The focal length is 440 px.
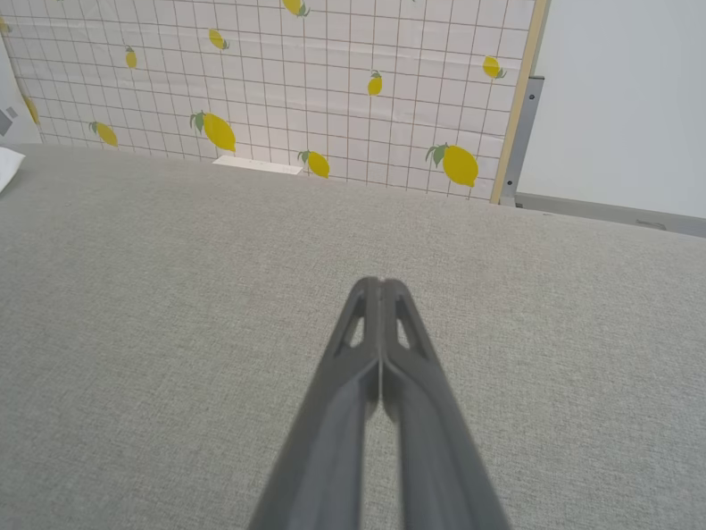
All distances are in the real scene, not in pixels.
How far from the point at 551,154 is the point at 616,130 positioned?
0.483ft

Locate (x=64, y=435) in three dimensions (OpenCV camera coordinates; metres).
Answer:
(-0.161, 0.095, 0.250)

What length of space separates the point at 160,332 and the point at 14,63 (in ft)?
4.01

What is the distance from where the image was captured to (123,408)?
262 millimetres

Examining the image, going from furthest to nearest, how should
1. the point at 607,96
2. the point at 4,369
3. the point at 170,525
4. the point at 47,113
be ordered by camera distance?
the point at 47,113, the point at 607,96, the point at 4,369, the point at 170,525

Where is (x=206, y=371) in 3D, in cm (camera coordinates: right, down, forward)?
(-9.2, 6.7, 28.2)

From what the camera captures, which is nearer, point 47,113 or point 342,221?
point 342,221

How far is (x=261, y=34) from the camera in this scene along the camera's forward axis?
2.996 feet

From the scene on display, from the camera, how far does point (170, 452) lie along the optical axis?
0.24m

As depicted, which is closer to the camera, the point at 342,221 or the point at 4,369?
the point at 4,369

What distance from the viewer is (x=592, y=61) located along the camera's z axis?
92.2cm

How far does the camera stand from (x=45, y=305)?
0.32m

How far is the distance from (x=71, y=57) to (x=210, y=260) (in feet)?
3.35

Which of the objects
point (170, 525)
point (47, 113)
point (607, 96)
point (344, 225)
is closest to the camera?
point (170, 525)

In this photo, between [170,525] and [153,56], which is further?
[153,56]

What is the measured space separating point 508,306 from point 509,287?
2.5 centimetres

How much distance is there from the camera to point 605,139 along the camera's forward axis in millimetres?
1008

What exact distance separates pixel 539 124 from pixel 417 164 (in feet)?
1.05

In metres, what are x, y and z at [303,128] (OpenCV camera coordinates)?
(-0.112, -0.313, 1.012)

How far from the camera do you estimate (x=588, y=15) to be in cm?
87.5

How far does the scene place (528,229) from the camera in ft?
1.44

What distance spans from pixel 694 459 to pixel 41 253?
486 mm

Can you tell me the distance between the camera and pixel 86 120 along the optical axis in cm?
115.3
